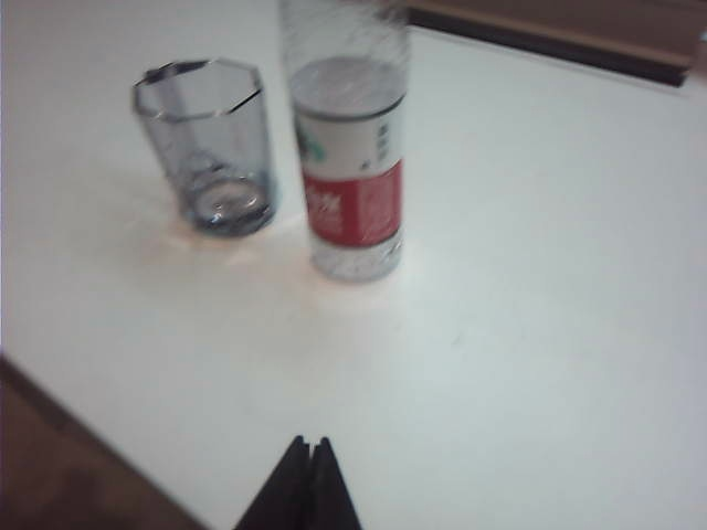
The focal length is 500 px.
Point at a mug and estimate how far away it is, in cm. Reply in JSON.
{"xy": [215, 150], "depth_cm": 30.6}
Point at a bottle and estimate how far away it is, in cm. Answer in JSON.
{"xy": [350, 166], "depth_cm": 25.7}
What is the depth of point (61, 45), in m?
0.60
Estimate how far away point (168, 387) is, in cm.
27.7
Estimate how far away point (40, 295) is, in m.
0.33
